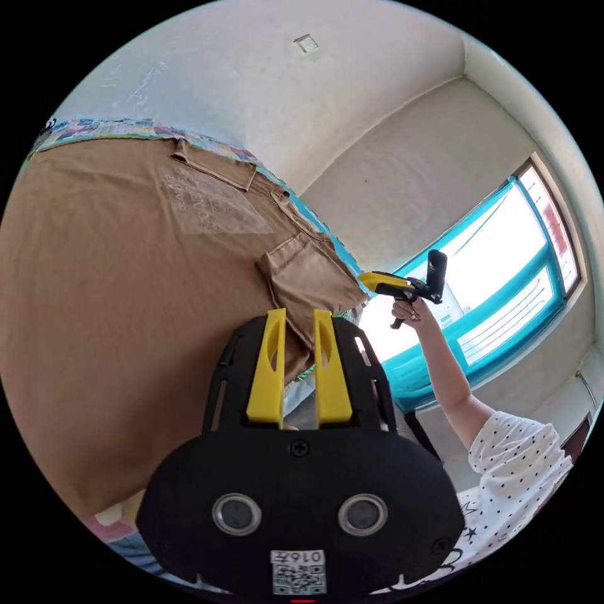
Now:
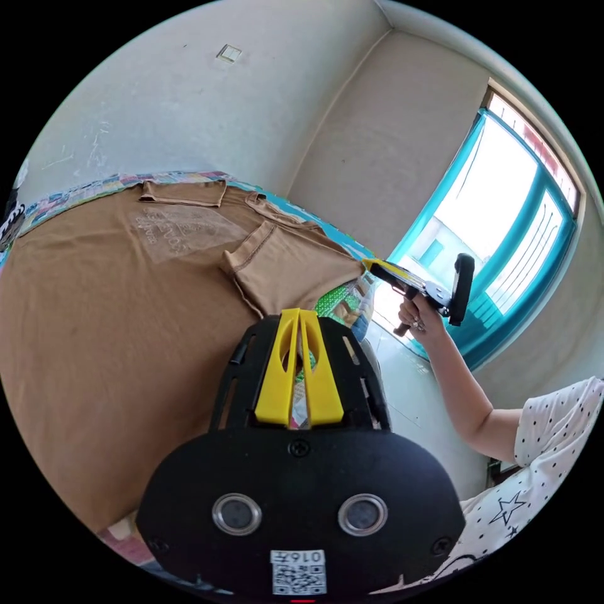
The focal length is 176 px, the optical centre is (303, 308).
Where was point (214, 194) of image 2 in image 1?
[244, 177]
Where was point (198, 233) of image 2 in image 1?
[227, 214]
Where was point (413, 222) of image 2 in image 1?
[410, 258]
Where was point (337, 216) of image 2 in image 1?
[342, 230]
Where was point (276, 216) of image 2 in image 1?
[295, 218]
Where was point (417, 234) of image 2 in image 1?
[410, 270]
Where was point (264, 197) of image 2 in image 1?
[288, 195]
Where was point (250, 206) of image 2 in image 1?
[275, 200]
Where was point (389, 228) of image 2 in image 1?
[386, 257]
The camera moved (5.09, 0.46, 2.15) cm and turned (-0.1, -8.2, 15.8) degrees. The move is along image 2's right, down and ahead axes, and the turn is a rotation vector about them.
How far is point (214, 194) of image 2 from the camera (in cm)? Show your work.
In image 1: (244, 177)
Lens distortion: too large to triangulate
Depth: about 41.8 cm
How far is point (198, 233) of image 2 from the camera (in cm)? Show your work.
In image 1: (227, 214)
Lens distortion: too large to triangulate
Depth: about 25.9 cm
